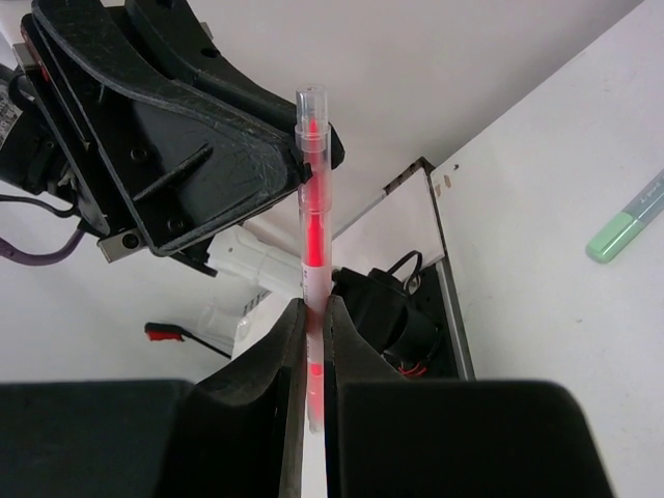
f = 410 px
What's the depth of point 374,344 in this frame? It's about 15.8 inches away.
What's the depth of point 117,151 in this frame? It's about 6.1 inches away.
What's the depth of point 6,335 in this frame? It's about 43.8 inches away.
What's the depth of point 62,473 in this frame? It's about 1.1 inches away.
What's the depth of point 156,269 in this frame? It's about 36.0 inches away.
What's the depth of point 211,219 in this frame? It's about 5.7 inches away.
